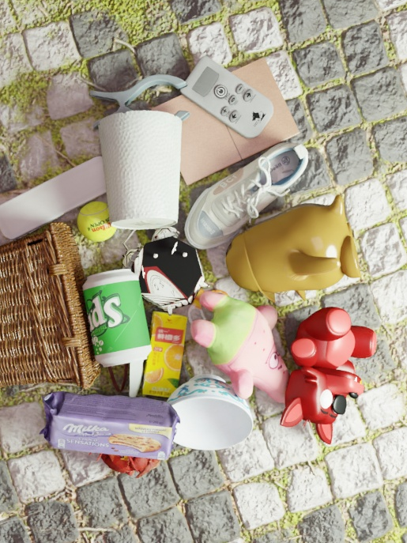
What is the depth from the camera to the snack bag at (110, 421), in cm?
107.8
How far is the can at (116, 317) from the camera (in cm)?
111.4
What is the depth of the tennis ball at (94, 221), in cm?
117.3
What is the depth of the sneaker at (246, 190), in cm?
117.1
